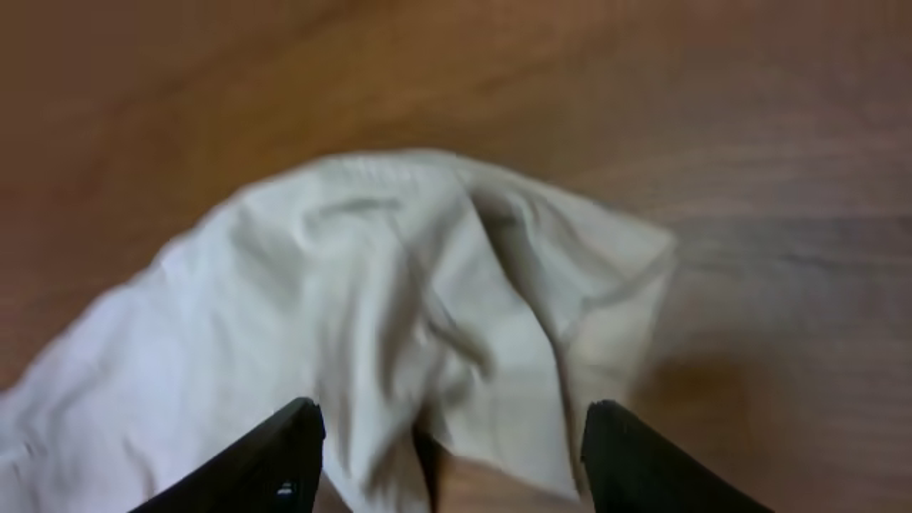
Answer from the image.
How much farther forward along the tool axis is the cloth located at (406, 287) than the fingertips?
6.8 cm
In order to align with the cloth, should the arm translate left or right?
Left
